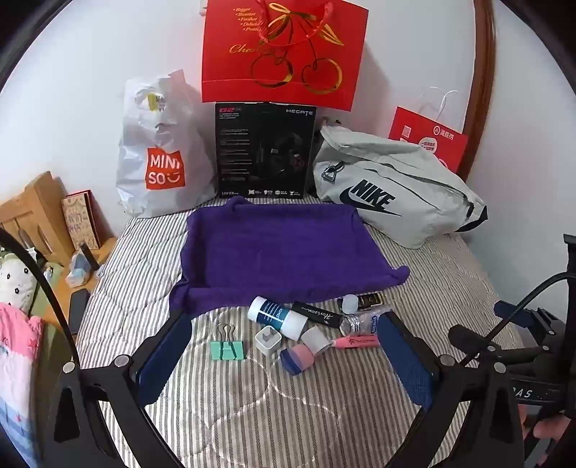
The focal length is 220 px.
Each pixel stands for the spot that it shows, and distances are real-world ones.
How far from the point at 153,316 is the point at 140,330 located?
3.2 centimetres

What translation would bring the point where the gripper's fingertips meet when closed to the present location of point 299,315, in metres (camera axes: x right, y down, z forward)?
(0.019, 0.050, 0.147)

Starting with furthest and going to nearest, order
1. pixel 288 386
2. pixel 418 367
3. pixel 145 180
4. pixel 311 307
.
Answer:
1. pixel 145 180
2. pixel 311 307
3. pixel 288 386
4. pixel 418 367

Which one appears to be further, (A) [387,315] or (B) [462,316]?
(B) [462,316]

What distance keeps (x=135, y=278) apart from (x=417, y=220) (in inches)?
21.65

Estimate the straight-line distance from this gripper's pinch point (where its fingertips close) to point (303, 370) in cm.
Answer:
16.2

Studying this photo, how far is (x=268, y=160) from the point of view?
1.507 feet

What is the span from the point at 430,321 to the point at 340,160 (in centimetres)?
38.5

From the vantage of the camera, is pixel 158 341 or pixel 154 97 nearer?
pixel 158 341

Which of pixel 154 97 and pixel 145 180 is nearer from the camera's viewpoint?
pixel 154 97

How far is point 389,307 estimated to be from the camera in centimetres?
32.1

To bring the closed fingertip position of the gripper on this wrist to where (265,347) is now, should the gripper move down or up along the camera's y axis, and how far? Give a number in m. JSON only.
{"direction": "down", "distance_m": 0.083}

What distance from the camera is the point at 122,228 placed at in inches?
25.01

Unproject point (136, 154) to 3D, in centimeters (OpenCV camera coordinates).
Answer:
(-29.8, -19.1, 34.1)

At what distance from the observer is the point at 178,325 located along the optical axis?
90mm

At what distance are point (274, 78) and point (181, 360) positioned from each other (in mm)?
492

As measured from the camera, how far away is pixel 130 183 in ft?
1.227

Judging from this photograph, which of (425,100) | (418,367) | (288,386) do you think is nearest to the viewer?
(418,367)

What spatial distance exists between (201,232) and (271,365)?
0.269m

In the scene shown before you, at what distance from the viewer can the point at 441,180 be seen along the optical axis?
33.7 cm

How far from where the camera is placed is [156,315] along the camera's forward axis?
0.932ft

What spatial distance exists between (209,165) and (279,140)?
0.541 ft

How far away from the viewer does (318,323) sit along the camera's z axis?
0.304 m

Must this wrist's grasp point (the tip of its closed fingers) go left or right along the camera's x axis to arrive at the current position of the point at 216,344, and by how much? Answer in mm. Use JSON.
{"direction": "left", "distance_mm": 85}

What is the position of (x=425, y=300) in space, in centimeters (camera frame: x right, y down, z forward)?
(25.8, 9.4, 34.0)

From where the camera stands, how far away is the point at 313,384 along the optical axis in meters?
0.236

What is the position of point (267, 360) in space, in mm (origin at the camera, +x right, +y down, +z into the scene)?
(-22, 142, 258)
